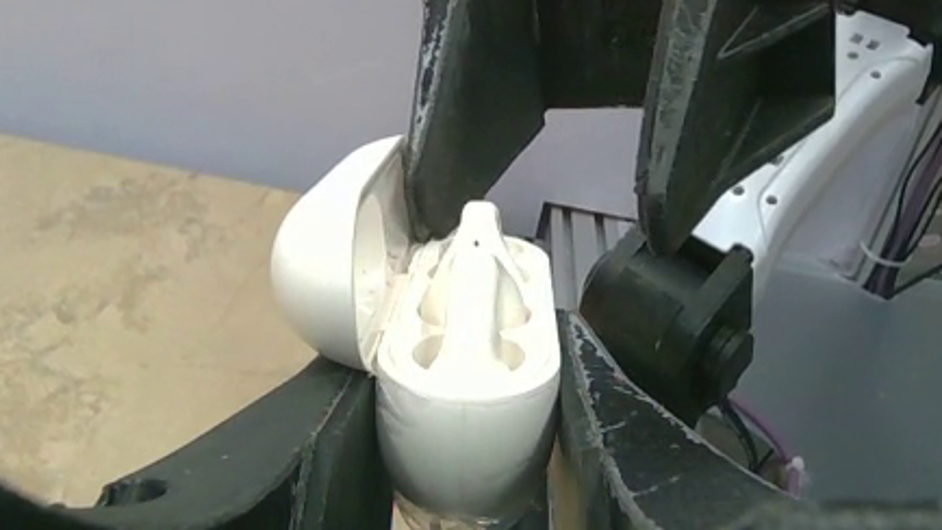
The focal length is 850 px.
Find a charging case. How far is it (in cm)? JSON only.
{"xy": [448, 318], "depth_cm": 11.2}
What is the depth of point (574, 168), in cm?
75.3
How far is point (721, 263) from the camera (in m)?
0.427
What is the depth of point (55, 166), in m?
0.659
